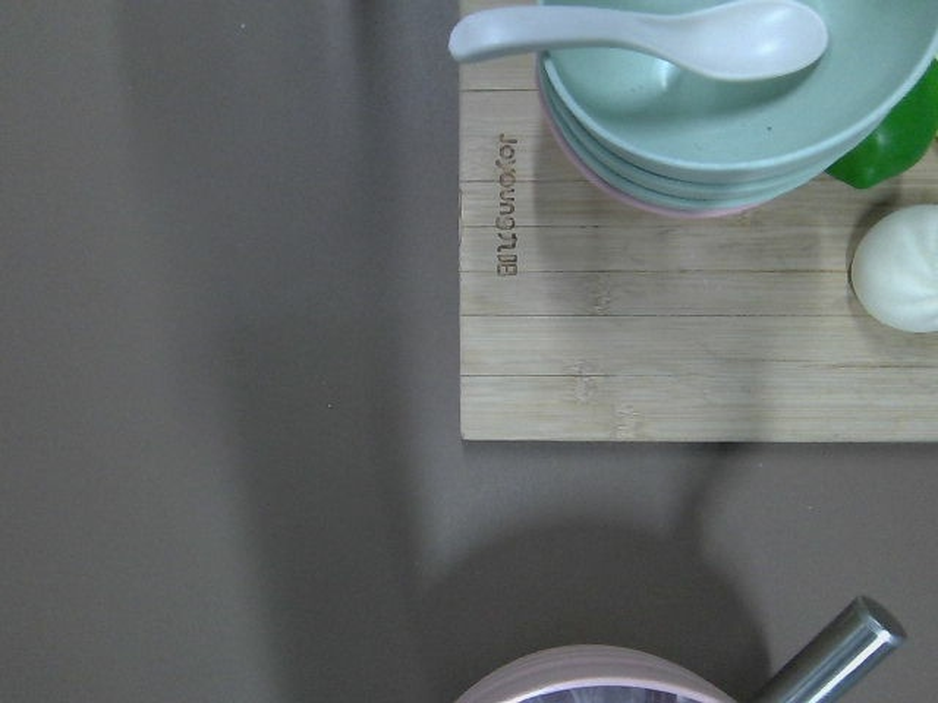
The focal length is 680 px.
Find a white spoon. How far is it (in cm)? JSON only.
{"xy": [740, 40], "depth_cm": 26.8}
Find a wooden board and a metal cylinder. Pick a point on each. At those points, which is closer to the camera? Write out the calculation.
Wooden board: at (636, 325), depth ≈ 34.3 cm
Metal cylinder: at (865, 633), depth ≈ 22.9 cm
Compare the depths: 22.9 < 34.3
Answer: metal cylinder
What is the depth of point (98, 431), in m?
0.368
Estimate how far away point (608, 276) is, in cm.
34.2
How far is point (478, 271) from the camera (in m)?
0.345
